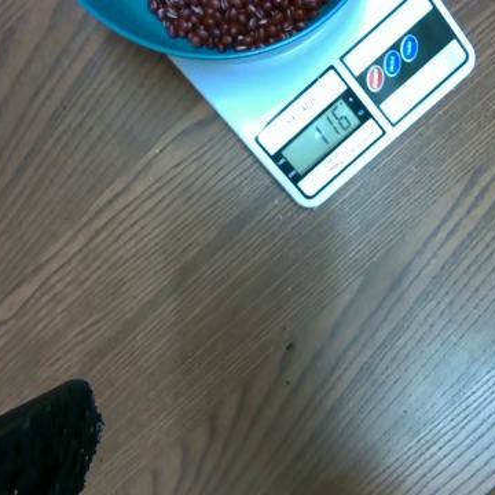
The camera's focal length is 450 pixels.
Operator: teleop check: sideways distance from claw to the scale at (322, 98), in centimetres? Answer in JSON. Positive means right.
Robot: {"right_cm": 0.4}
